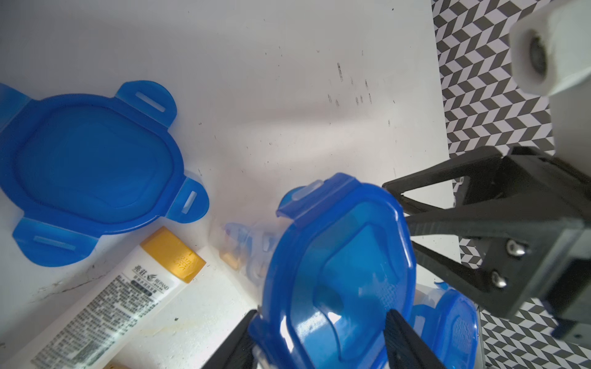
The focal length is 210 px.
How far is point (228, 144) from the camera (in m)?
0.197
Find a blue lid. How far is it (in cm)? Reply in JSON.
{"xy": [93, 177], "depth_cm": 13.9}
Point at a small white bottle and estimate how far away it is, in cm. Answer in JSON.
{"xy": [83, 340], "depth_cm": 12.9}
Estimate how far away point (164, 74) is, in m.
0.167
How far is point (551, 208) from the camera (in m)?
0.089
